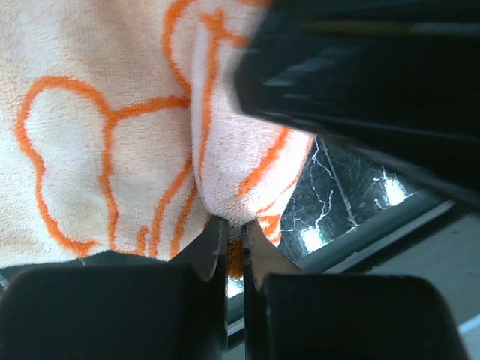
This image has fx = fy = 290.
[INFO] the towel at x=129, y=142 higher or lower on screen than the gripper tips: higher
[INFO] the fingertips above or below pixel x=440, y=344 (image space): above
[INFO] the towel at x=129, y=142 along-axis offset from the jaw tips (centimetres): 0.9
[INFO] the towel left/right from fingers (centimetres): left by 4.5
